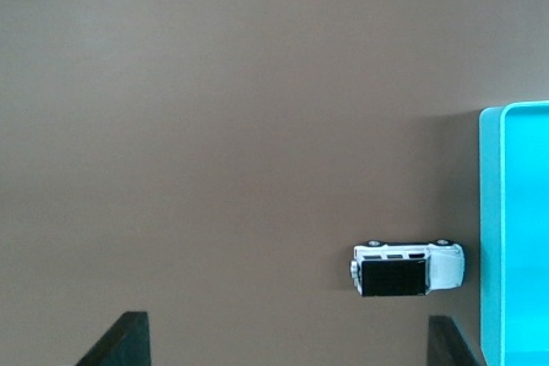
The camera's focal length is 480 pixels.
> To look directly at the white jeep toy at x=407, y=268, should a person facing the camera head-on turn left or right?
left
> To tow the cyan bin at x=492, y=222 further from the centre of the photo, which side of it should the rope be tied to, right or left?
right
